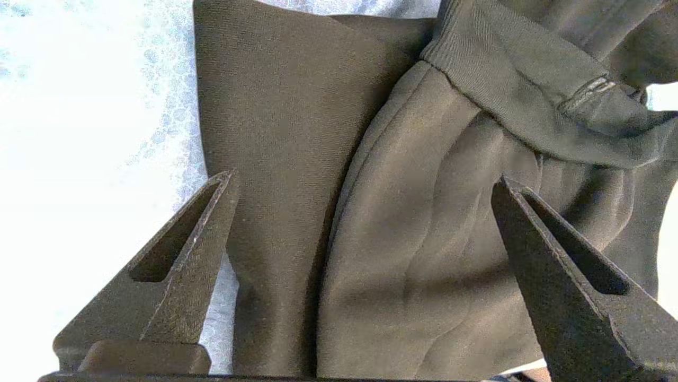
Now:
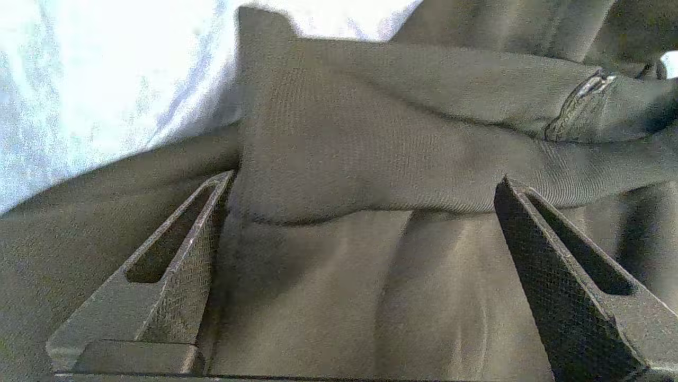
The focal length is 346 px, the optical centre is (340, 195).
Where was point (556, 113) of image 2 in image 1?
[570, 95]
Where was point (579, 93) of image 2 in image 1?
[589, 87]
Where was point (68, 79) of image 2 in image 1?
out of view
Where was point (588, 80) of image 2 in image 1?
[598, 79]
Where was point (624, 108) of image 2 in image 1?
[610, 112]
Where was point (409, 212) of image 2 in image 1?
[474, 113]
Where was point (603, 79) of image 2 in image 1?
[606, 82]
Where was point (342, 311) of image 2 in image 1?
[425, 153]
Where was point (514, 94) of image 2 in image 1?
[553, 68]
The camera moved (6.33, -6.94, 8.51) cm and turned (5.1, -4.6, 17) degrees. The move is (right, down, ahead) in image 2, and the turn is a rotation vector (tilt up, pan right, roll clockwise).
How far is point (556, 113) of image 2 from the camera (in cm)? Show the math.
In image 1: (570, 95)
Lens distortion: small
Corrected for the turn = (570, 95) rotated by (-5.1, 4.6, -17) degrees = (567, 55)
Parallax in y = 55 - 113 = -58 px
Pixels from centre = 55 - 195 = -140 px
Depth = (focal length · move down - pixels from centre · move ahead) / parallax = (346 · (-6.94) - (-140) · 8.51) / (-58) = (-2401.24 - (-1191.4)) / (-58) = -1209.84 / (-58) = 20.9 cm
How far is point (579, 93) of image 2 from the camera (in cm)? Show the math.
In image 1: (589, 87)
Lens distortion: small
Corrected for the turn = (589, 87) rotated by (-5.1, 4.6, -17) degrees = (584, 41)
Parallax in y = 41 - 93 = -52 px
Pixels from centre = 41 - 195 = -154 px
Depth = (focal length · move down - pixels from centre · move ahead) / parallax = (346 · (-6.94) - (-154) · 8.51) / (-52) = (-2401.24 - (-1310.54)) / (-52) = -1090.7 / (-52) = 21.0 cm
